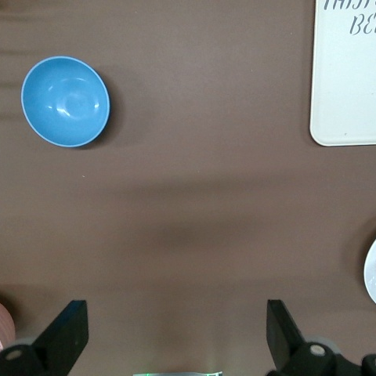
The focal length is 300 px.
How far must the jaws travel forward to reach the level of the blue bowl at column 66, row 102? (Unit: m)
0.354 m.

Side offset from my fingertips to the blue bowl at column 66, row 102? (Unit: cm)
Left: 20.9 cm.

